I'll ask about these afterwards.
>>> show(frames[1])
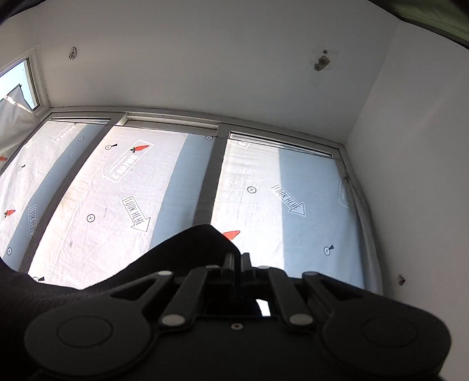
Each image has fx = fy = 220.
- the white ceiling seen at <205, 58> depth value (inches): 26.4
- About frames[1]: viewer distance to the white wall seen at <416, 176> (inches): 17.8
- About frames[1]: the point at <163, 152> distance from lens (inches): 28.8
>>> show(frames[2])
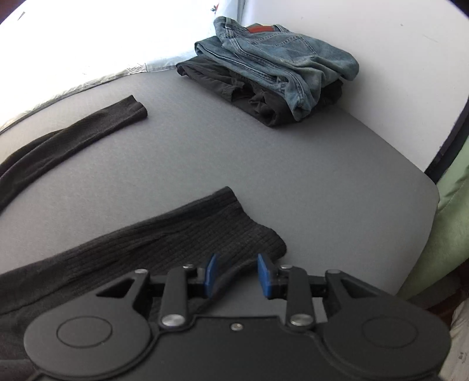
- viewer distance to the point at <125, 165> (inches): 10.2
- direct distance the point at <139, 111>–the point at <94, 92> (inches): 9.9
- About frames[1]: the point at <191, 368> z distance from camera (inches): 1.5
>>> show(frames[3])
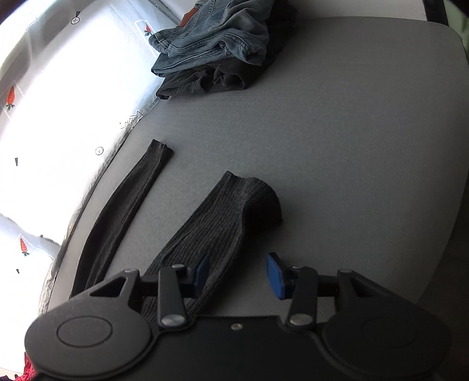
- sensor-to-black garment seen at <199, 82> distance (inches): 14.4
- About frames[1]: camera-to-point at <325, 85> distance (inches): 26.7
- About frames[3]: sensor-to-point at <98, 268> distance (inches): 13.3
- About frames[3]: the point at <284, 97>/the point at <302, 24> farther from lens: point at <302, 24>
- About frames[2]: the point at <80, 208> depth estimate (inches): 8.1
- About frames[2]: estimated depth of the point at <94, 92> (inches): 16.2
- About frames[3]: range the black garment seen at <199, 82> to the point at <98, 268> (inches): 15.8
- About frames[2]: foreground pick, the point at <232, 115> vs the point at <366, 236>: point at <366, 236>
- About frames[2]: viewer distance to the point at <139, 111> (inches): 12.8
